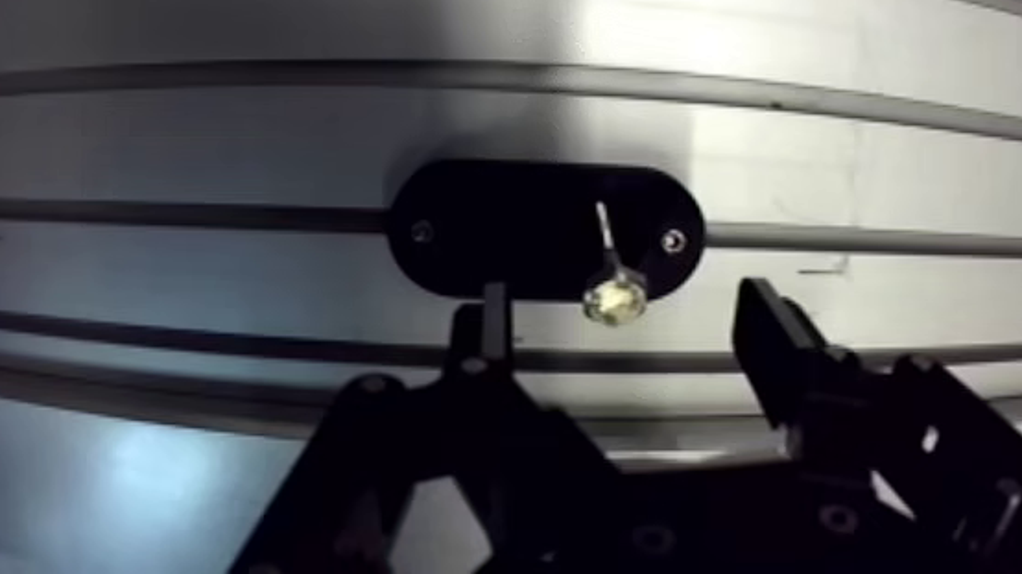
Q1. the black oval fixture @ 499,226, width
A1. The true width of the black oval fixture @ 499,226 is 0.044 meters.

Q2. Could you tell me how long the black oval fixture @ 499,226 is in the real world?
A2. At full length, the black oval fixture @ 499,226 measures close to 0.105 meters.

